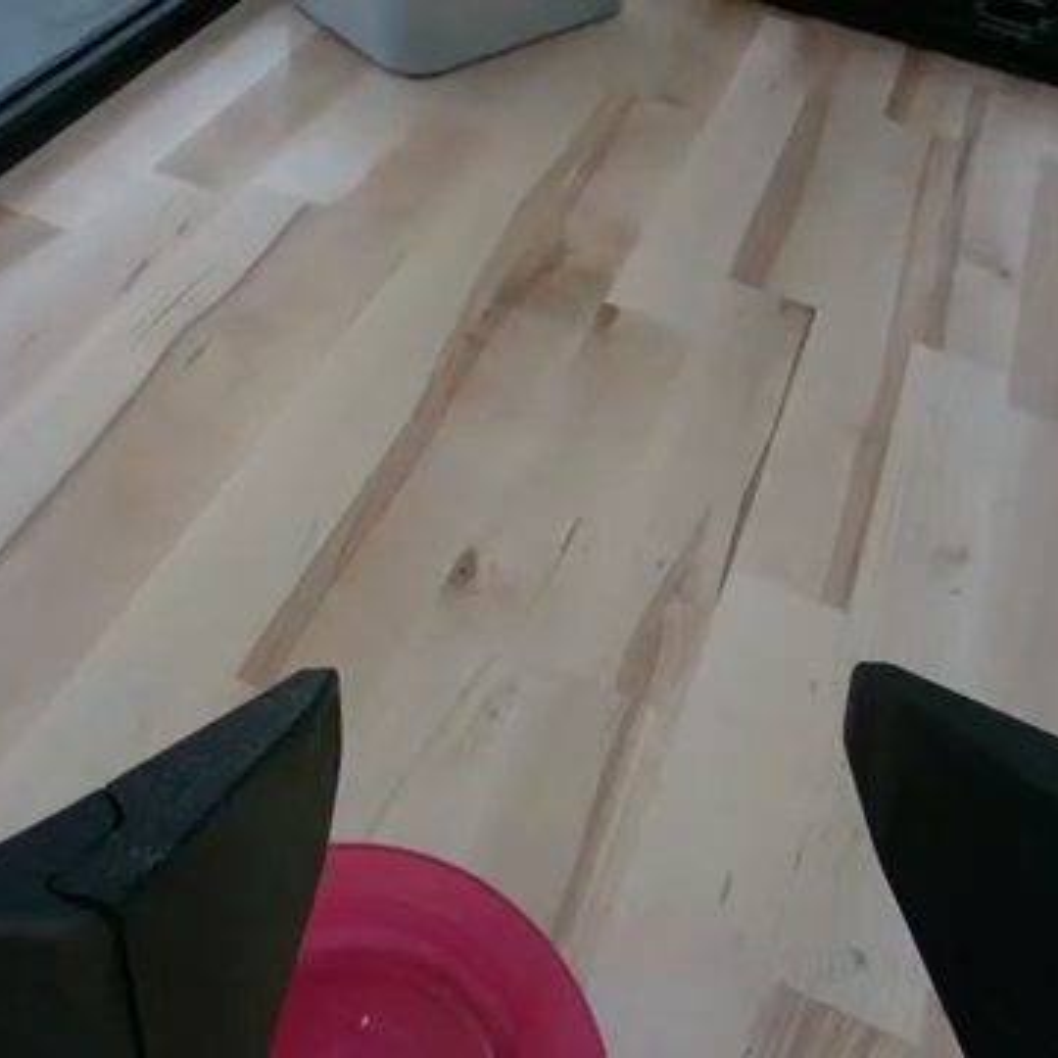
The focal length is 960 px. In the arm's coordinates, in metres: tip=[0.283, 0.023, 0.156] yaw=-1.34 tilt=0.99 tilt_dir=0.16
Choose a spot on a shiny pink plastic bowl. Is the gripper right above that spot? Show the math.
Shiny pink plastic bowl: at (433, 980)
Going straight down, the gripper lands at: (495, 983)
Offset right in the image ≈ -0.014 m
Offset up in the image ≈ 0.004 m
Image right, in the arm's axes = (cos(yaw), sin(yaw)) = (cos(-1.34), sin(-1.34)) = (0.229, -0.973)
Image up, in the arm's axes = (-sin(yaw), cos(yaw)) = (0.973, 0.229)
Move = offset right × image right + offset up × image up = -0.014 × (0.229, -0.973) + 0.004 × (0.973, 0.229) = (0.001, 0.015) m
Goal = tip + move = (0.283, 0.023) + (0.001, 0.015) = (0.284, 0.038) m
Length of the move = √(0.001² + 0.015²) = 0.015 m
Lined up (within 0.02 m)? 0.015 < 0.02, so yes
